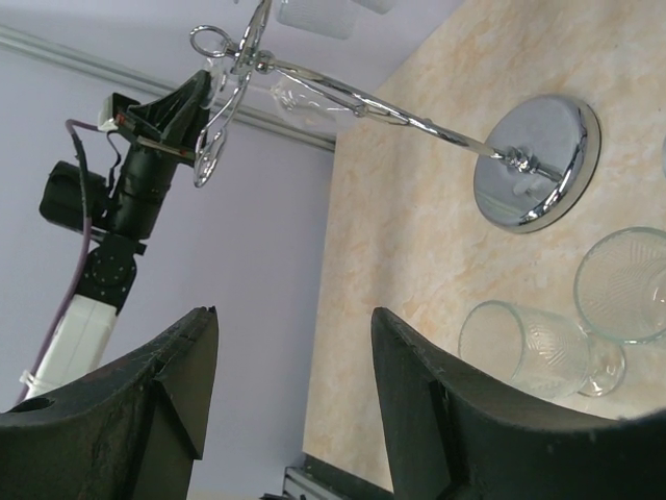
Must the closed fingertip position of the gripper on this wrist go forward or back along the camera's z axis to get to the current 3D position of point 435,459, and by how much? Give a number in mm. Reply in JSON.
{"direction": "back", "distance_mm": 68}

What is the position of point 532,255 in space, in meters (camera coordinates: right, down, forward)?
(0.203, 0.006, 0.474)

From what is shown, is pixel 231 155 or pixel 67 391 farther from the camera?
pixel 231 155

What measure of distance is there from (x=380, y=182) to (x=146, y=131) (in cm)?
43.8

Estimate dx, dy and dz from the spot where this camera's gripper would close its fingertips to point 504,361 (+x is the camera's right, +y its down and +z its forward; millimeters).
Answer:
(136, 59, 182)

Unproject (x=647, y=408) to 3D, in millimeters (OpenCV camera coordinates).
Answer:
(234, 118, 347)

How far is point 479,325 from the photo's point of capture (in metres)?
0.360

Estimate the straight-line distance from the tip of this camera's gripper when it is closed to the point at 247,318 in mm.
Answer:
807

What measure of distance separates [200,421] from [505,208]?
44.5 cm

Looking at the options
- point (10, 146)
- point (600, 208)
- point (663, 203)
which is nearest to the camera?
point (663, 203)

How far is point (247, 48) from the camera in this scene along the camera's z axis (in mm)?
356

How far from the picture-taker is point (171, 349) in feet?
0.329

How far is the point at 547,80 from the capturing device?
509 millimetres

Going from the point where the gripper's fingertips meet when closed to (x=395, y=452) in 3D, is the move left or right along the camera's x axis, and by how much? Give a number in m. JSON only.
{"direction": "right", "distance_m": 0.029}

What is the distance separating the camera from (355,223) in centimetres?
86.6

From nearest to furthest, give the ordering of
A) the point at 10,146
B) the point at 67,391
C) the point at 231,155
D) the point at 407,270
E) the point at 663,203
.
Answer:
the point at 67,391, the point at 663,203, the point at 407,270, the point at 10,146, the point at 231,155

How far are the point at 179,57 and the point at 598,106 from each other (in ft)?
2.426

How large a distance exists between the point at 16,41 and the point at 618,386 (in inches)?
42.25

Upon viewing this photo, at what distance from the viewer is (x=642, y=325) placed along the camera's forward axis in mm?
250

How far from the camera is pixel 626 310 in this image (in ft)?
0.850

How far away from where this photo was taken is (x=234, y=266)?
942mm

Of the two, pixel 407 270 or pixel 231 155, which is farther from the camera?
pixel 231 155

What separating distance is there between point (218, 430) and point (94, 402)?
0.871 metres

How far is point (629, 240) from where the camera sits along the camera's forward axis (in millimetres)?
268

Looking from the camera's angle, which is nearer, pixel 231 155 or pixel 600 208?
pixel 600 208

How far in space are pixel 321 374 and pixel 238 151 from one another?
1.693 feet

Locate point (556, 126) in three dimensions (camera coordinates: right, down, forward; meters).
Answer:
(0.218, -0.121, 0.455)
